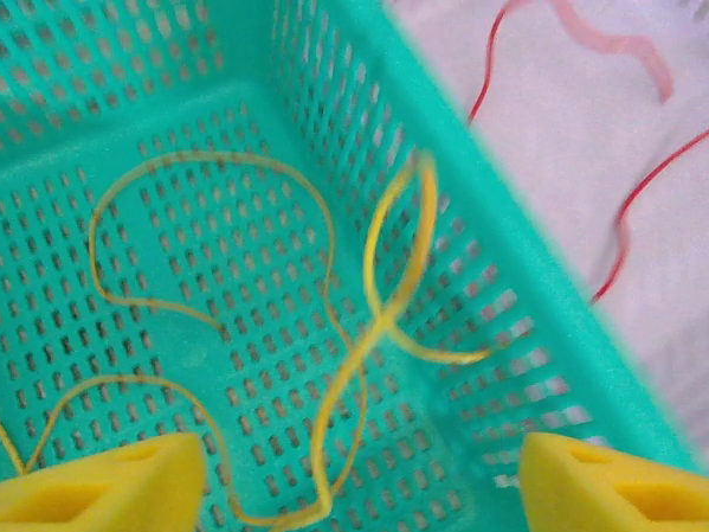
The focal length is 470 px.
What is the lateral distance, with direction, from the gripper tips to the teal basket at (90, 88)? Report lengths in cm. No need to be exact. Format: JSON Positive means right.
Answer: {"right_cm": -15}
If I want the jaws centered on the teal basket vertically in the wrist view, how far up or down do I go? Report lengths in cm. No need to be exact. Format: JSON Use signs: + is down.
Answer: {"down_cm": -6}
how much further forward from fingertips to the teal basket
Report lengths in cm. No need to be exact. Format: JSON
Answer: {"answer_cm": 20}
